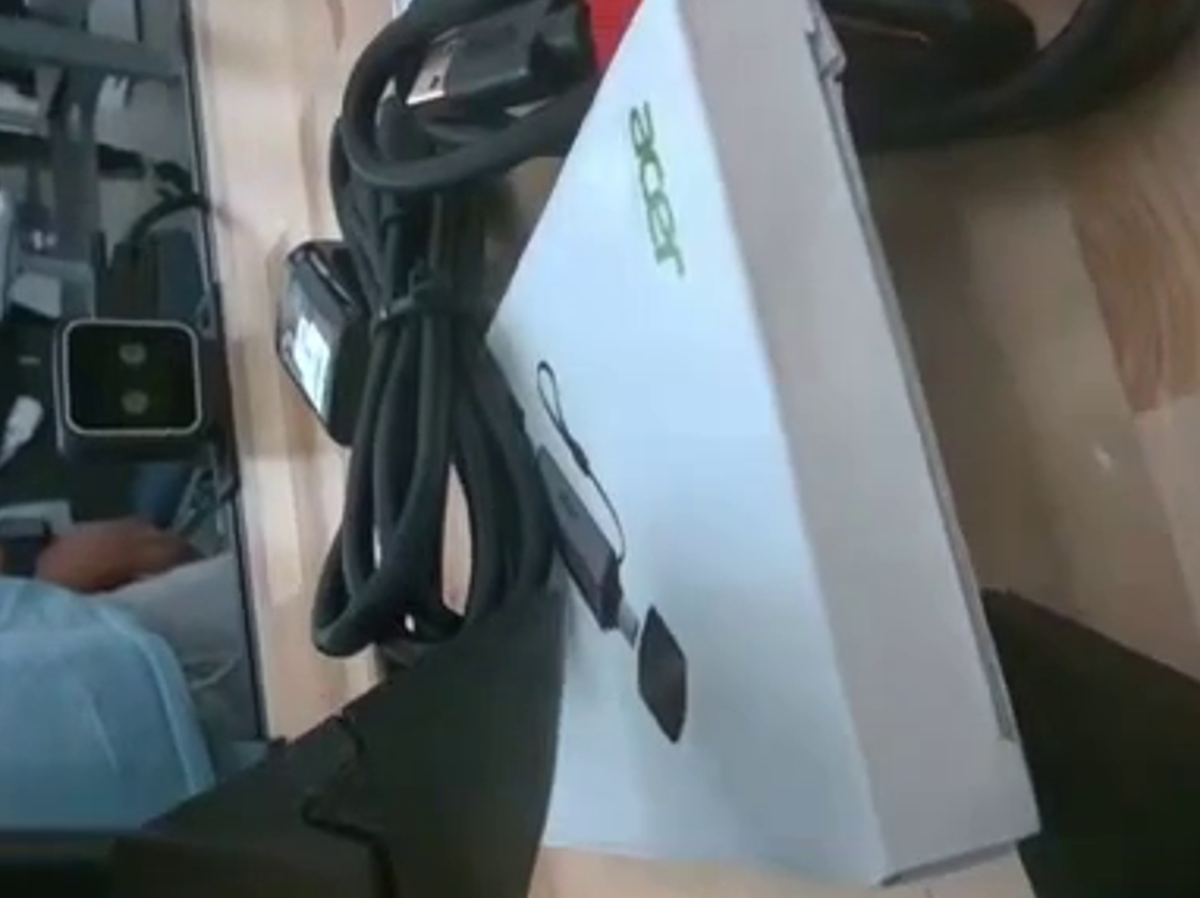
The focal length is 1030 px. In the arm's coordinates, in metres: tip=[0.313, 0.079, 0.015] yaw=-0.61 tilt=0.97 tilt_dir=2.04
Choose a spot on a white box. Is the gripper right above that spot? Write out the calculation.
White box: pixel (761, 419)
Where the gripper would land: (774, 628)
Offset right in the picture ≈ 0.016 m
Offset up in the picture ≈ 0.020 m
Picture right, in the arm's axes = (cos(yaw), sin(yaw)) = (cos(-0.61), sin(-0.61)) = (0.820, -0.573)
Picture up, in the arm's axes = (-sin(yaw), cos(yaw)) = (0.573, 0.820)
Move = offset right × picture right + offset up × picture up = 0.016 × (0.820, -0.573) + 0.020 × (0.573, 0.820) = (0.025, 0.007) m
Target = tip + move = (0.313, 0.079) + (0.025, 0.007) = (0.338, 0.086) m
Length of the move = √(0.025² + 0.007²) = 0.026 m
Lined up (within 0.02 m)? 0.026 ≥ 0.02, so no
